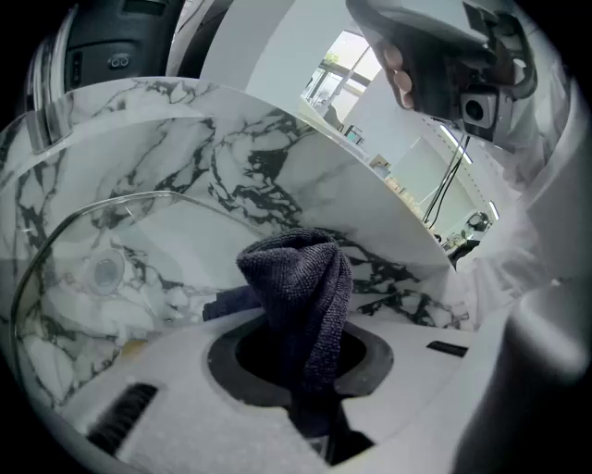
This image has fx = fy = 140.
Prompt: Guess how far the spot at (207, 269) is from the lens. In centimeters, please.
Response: 14.9 centimeters

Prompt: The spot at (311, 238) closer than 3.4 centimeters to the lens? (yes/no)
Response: no

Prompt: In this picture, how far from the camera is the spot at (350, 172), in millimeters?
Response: 107 millimeters

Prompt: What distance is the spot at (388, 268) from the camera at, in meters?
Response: 0.130 meters

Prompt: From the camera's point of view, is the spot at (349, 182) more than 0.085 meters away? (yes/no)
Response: yes

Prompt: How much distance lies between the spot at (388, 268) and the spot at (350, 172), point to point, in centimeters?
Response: 10.6 centimeters

